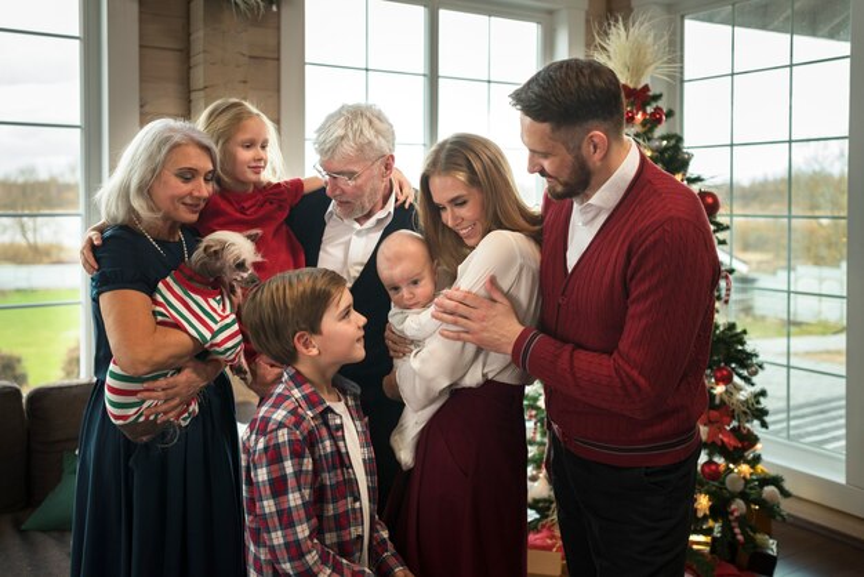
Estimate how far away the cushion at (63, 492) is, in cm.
320.3
